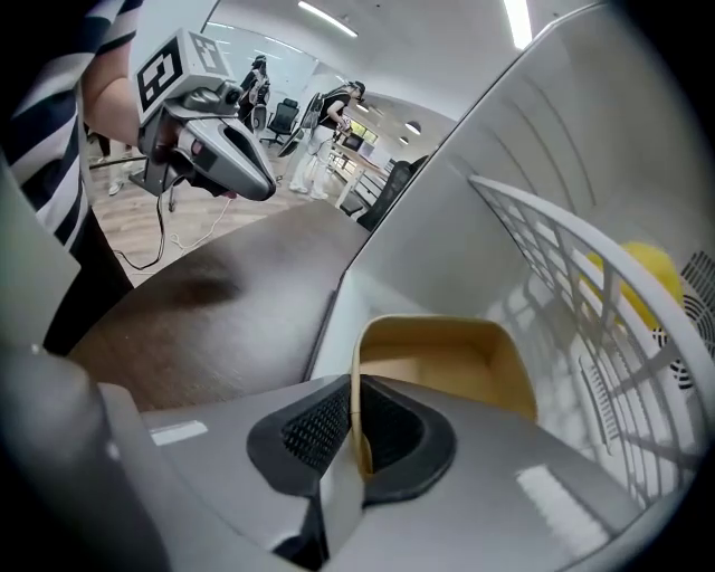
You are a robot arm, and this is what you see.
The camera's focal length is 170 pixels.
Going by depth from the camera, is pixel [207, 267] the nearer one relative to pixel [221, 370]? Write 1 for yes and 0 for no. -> 0
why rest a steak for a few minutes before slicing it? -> Resting lets the juices settle so less runs out when you cut it.
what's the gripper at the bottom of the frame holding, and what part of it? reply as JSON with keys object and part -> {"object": "tan open container", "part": "side wall"}
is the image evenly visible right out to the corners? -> No, the wide-angle view goes black at the corners.
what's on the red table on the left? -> The table is dark brown, not red.
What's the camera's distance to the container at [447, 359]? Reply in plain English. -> 6 in from the camera.
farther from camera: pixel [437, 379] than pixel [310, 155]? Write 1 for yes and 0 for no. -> 0
